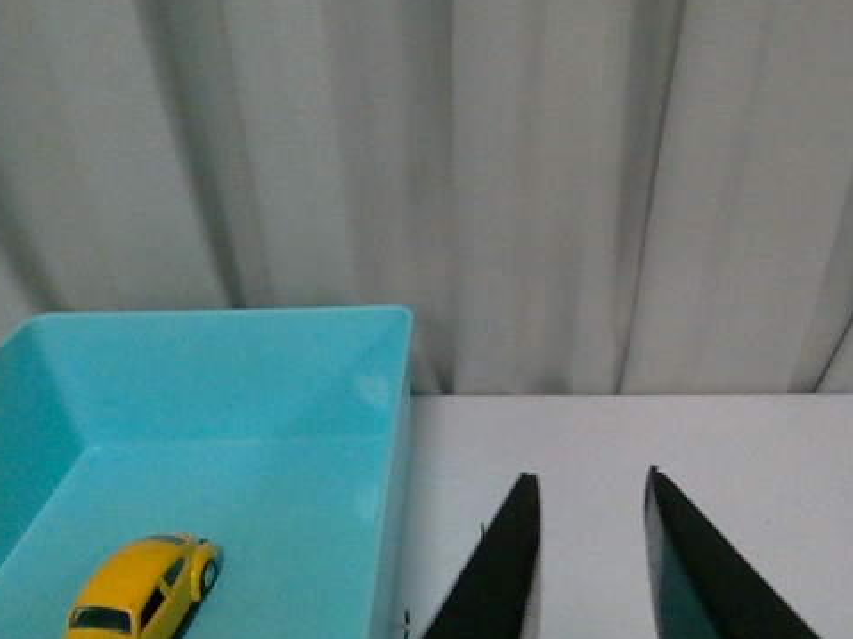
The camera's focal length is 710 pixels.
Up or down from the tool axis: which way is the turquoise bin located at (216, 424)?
For pointing at the turquoise bin located at (216, 424), the required vertical shift in the gripper frame is down.
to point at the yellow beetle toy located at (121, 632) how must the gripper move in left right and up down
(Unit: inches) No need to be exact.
8 inches left and 9 inches down, then it's aligned.
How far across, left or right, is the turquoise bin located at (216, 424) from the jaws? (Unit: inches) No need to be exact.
Close to 8 inches left.
